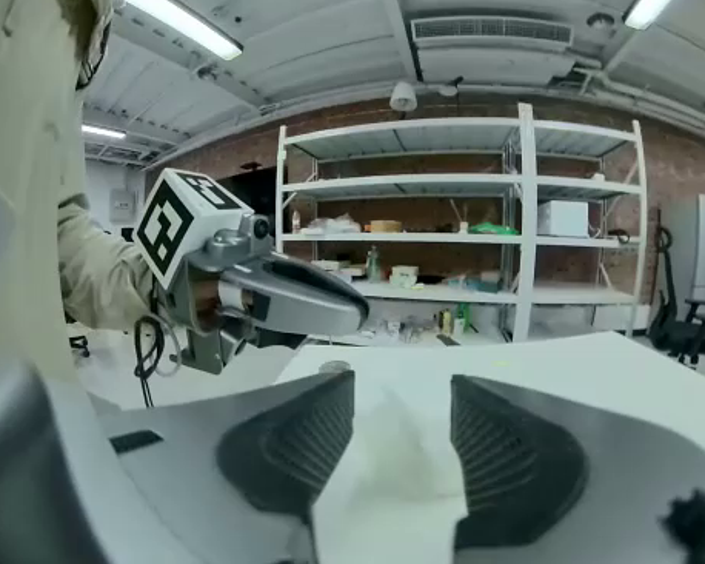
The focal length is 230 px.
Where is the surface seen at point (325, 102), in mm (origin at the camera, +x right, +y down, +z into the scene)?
(-379, -1962, 2176)

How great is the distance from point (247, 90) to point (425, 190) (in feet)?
8.460

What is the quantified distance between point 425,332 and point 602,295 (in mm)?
1576

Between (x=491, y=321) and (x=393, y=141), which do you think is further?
(x=491, y=321)

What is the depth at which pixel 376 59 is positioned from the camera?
1802mm

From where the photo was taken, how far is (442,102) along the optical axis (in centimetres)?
183.1

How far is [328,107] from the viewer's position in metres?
2.270

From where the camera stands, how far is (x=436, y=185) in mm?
1566

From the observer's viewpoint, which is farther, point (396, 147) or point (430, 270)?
point (430, 270)

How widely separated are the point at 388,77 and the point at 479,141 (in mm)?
1430

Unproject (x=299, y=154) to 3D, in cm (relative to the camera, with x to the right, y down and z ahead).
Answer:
(-65.2, -142.6, 245.1)

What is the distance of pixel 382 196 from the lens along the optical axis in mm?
2161

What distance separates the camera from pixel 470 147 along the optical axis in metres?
1.742

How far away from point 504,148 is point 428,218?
3.263ft

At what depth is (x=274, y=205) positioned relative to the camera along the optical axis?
2.231m

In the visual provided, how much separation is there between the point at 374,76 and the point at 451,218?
1.905 meters

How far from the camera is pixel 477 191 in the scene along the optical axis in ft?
5.742

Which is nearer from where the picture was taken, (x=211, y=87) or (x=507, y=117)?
(x=507, y=117)

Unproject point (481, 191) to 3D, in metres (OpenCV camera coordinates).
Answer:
(1.122, -0.797, 1.747)

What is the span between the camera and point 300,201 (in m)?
2.513

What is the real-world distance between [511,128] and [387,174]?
1.236 metres
